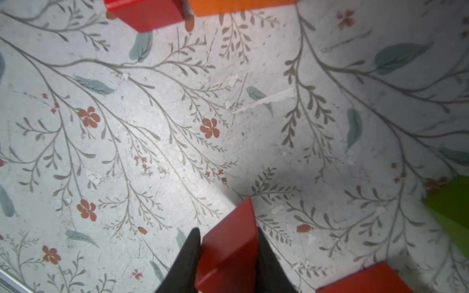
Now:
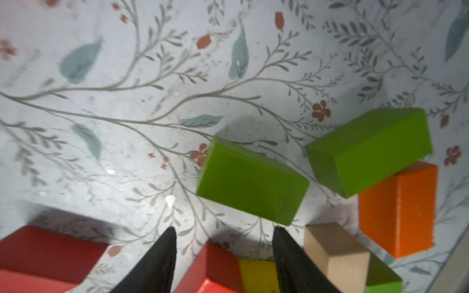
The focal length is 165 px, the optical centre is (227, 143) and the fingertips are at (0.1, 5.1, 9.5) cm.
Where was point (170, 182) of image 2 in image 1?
[391, 196]
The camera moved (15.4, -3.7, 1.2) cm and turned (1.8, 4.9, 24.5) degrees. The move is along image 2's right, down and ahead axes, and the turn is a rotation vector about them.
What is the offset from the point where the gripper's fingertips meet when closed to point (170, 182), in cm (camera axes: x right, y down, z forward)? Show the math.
In image 1: (391, 196)
Lens distortion: small
Without the rotation = (391, 196) rotated by (-1.8, -4.9, -24.5) degrees = (373, 132)
Disparity in x = 373 - 170 = 203 px
Pixels from centre = 373 - 227 = 146 px
Depth = (focal length * move right - pixels from centre * move ahead) / disparity = (165 * 15.4 - 146 * 1.2) / 203 = (2541 - 175.2) / 203 = 2365.8 / 203 = 11.7 cm
Right of the camera = (x - centre x) * depth / focal length = (170 - 227) * 11.7 / 165 = -4.0 cm
Down from the camera = (y - centre y) * depth / focal length = (182 - 143) * 11.7 / 165 = 2.8 cm
From the fingertips = (right, down, depth) - fingertips = (-4.0, 2.8, 11.7) - (0.1, 5.1, 9.5) = (-4.1, -2.3, 2.2) cm
Would the fingertips close on that exact spot? no
